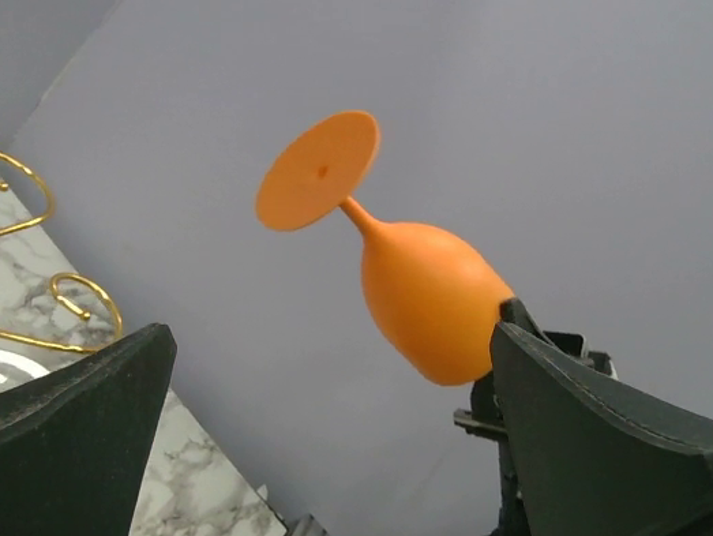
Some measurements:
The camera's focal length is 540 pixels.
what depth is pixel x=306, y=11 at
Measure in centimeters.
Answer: It's roughly 68.6 centimeters from the lens.
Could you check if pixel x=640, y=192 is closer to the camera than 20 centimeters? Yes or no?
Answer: no
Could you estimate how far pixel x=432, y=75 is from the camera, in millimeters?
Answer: That's 658 millimeters.
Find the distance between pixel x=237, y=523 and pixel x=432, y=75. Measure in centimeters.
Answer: Just about 64.3 centimeters.
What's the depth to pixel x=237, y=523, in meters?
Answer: Around 0.725 meters.
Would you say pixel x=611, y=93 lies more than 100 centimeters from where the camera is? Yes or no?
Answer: no
